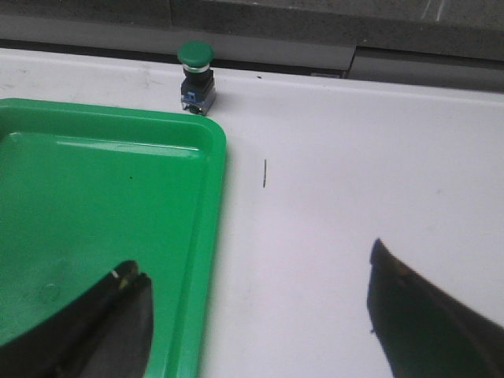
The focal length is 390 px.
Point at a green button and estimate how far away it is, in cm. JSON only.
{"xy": [194, 54], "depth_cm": 40.3}
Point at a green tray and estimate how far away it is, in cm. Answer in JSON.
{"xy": [105, 187], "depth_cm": 38.6}
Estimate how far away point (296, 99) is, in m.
0.485
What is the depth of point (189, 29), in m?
0.460
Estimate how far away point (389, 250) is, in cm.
36.9
